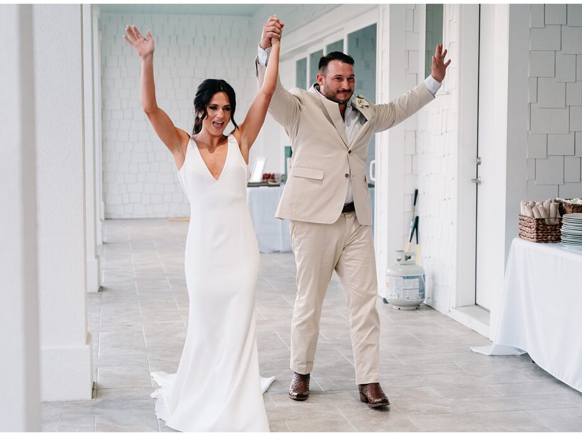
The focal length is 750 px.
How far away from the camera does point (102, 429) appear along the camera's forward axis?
3.29 meters

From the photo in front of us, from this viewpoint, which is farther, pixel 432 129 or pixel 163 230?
pixel 163 230

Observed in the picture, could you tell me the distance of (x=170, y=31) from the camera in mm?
13783

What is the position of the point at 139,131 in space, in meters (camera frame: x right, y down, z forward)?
(-2.78, -1.58, 13.77)

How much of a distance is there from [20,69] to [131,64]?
1258 cm

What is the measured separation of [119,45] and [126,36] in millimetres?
11381

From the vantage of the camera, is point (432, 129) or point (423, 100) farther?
point (432, 129)

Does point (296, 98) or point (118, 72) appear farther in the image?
point (118, 72)

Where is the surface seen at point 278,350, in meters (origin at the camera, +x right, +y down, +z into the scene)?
(-0.08, 0.83, 4.70)

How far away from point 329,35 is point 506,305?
518 cm

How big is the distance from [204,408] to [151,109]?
1.26m

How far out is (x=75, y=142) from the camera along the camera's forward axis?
3628 mm

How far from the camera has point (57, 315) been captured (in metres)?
3.66

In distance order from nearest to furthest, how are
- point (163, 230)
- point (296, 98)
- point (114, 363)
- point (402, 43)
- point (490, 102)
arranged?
1. point (296, 98)
2. point (114, 363)
3. point (490, 102)
4. point (402, 43)
5. point (163, 230)

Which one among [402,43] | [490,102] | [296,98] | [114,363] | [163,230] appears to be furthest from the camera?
[163,230]

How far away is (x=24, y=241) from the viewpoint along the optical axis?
1.59 m

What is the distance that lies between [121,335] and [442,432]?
2.61 meters

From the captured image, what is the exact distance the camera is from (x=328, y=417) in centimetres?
344

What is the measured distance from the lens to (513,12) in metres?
4.54

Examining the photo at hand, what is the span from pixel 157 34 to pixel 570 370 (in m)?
11.4

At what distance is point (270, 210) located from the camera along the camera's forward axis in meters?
9.51

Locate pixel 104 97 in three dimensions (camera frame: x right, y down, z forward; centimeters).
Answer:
(-337, -218, 1358)

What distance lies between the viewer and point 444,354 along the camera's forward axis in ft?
15.0
